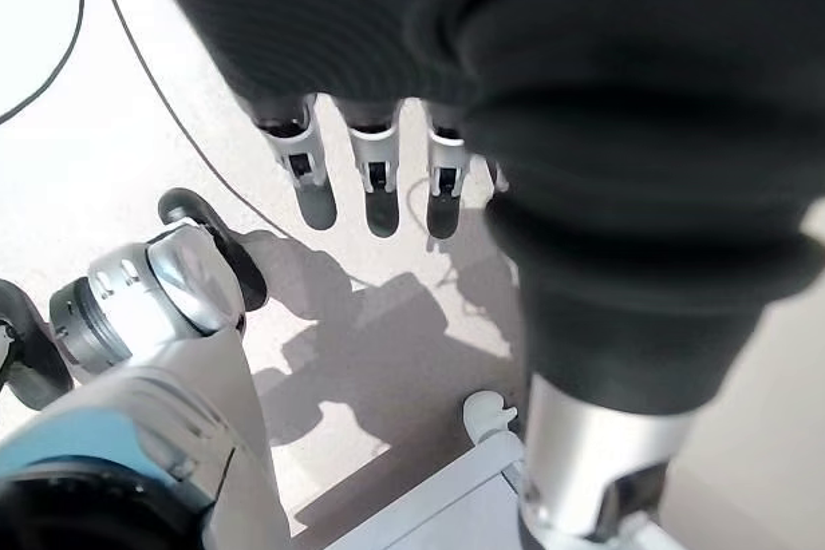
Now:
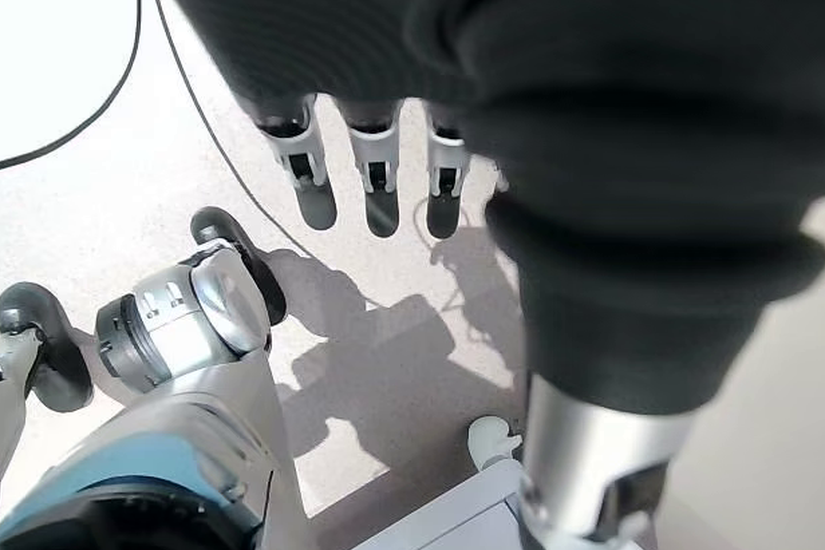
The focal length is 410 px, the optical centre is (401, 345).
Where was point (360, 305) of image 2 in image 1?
[346, 285]
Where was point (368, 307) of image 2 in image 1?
[355, 286]
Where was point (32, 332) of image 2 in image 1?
[2, 329]
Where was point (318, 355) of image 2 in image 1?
[305, 338]
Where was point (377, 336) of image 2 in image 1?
[365, 316]
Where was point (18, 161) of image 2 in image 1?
out of view
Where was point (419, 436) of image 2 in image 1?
[415, 415]
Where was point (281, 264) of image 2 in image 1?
[258, 246]
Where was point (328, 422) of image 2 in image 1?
[322, 406]
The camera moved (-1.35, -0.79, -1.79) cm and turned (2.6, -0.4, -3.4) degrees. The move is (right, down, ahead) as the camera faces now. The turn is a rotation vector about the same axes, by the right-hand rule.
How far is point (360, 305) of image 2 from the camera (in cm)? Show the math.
In image 1: (346, 285)
Lens distortion: small
Without the rotation = (346, 285) rotated by (-2.6, 0.4, 3.4) degrees = (352, 301)
Parallax in x = 352 - 360 = -8 px, too small to triangulate
Depth ≈ 74.3 cm
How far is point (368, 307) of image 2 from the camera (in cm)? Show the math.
In image 1: (355, 286)
Lens distortion: small
Without the rotation = (355, 286) rotated by (-2.6, 0.4, 3.4) degrees = (361, 302)
Parallax in x = 361 - 368 = -7 px, too small to triangulate
Depth ≈ 74.6 cm
